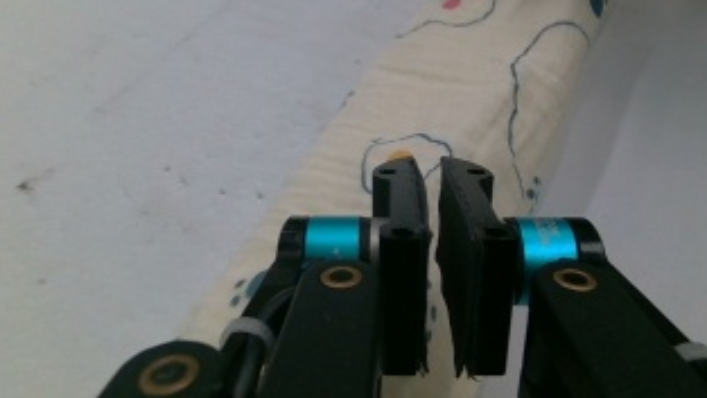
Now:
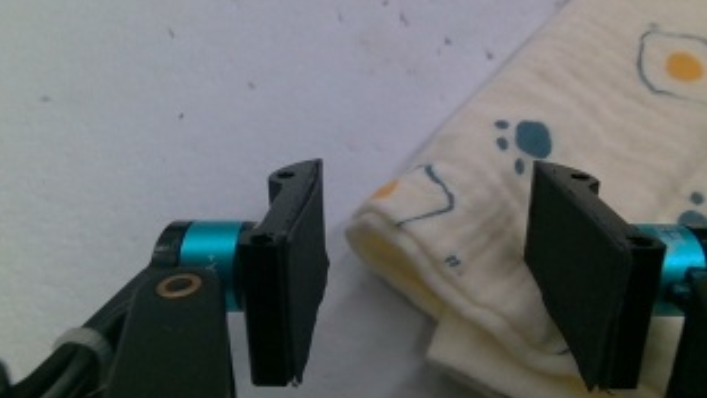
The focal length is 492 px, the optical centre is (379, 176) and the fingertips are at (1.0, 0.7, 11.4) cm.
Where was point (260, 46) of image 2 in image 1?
[52, 240]
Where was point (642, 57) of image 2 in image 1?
[365, 171]
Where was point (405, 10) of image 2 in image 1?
[185, 171]
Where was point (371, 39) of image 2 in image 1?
[153, 207]
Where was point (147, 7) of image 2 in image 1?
out of view
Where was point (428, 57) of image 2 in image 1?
[203, 212]
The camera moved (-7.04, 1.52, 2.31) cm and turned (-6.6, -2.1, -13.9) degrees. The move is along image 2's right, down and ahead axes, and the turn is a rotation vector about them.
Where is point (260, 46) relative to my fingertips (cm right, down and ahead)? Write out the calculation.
Match in image 1: (52, 240)
Lens distortion: small
Without the rotation = (52, 240) rotated by (6.6, 2.1, 13.9) degrees = (78, 106)
Disparity in x = 78 - 260 = -182 px
Pixels from centre = 78 - 379 = -301 px
Depth = (focal length * move right - pixels from centre * move ahead) / disparity = (492 * (-7.04) - (-301) * 2.31) / (-182) = (-3463.68 - (-695.31)) / (-182) = -2768.37 / (-182) = 15.2 cm
Right of the camera = (x - centre x) * depth / focal length = (260 - 379) * 15.2 / 492 = -3.7 cm
Down from the camera = (y - centre y) * depth / focal length = (46 - 176) * 15.2 / 492 = -4.0 cm
Offset = (right, down, depth) - fingertips = (-3.7, -4.0, 15.2) - (1.0, 0.7, 11.4) = (-4.7, -4.7, 3.8) cm
Would closing now pinch that exact spot? no
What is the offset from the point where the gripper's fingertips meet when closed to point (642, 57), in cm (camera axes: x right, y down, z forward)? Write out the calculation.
Match in image 1: (365, 171)
Lens distortion: small
Without the rotation = (365, 171) rotated by (6.6, 2.1, 13.9) degrees = (391, 113)
Disparity in x = 391 - 642 = -251 px
Pixels from centre = 391 - 379 = 12 px
Depth = (focal length * move right - pixels from centre * move ahead) / disparity = (492 * (-7.04) - 12 * 2.31) / (-251) = (-3463.68 - 27.72) / (-251) = -3491.4 / (-251) = 13.9 cm
Right of the camera = (x - centre x) * depth / focal length = (642 - 379) * 13.9 / 492 = 7.4 cm
Down from the camera = (y - centre y) * depth / focal length = (57 - 176) * 13.9 / 492 = -3.4 cm
Offset = (right, down, depth) - fingertips = (7.4, -3.4, 13.9) - (1.0, 0.7, 11.4) = (6.4, -4.1, 2.5) cm
Would closing now pinch that exact spot? no
